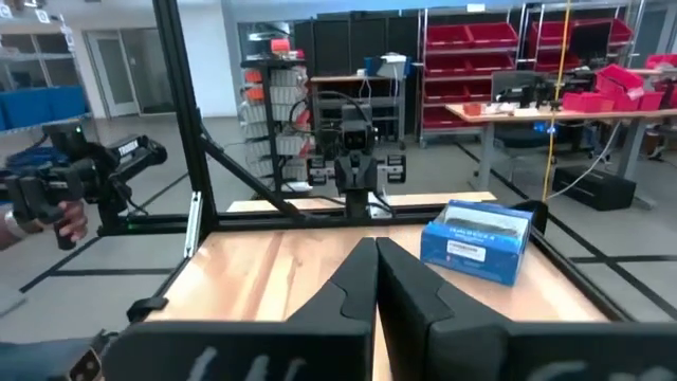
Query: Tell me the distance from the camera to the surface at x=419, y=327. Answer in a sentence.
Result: The surface at x=419, y=327 lies at roughly 0.062 m from the camera.
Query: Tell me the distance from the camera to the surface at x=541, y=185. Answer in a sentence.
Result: The surface at x=541, y=185 lies at roughly 2.919 m from the camera.
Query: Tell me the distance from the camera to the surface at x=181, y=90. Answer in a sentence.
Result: The surface at x=181, y=90 lies at roughly 0.689 m from the camera.
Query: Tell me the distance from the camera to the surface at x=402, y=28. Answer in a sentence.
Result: The surface at x=402, y=28 lies at roughly 3.754 m from the camera.
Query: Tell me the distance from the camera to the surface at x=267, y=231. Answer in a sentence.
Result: The surface at x=267, y=231 lies at roughly 0.795 m from the camera.
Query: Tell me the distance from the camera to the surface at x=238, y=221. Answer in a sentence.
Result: The surface at x=238, y=221 lies at roughly 0.816 m from the camera.
